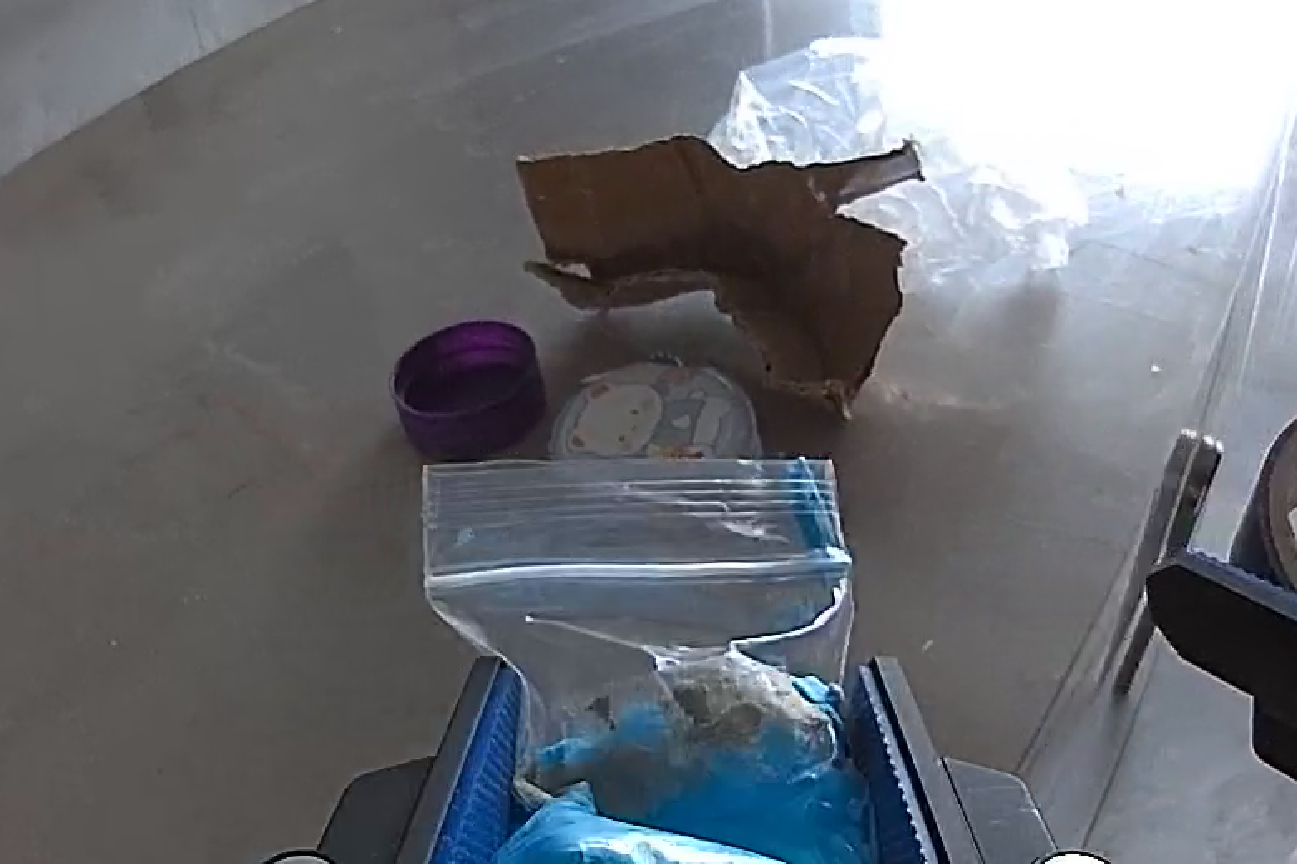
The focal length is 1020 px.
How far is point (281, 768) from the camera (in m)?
0.22
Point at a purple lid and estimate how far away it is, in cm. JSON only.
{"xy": [465, 381], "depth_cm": 30.5}
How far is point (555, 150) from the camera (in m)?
0.43
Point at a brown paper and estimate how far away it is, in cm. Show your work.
Position in the image: (640, 223)
Edge pixels: (529, 266), (899, 278)
Apparent size = sqrt((899 - 529)**2 + (278 - 266)**2) = 370 px
Actual size ~ 10.7 cm
Distance from the camera = focal length * actual size / apparent size = 1020 * 10.7 / 370 = 29.5 cm
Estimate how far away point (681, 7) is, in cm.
56.9
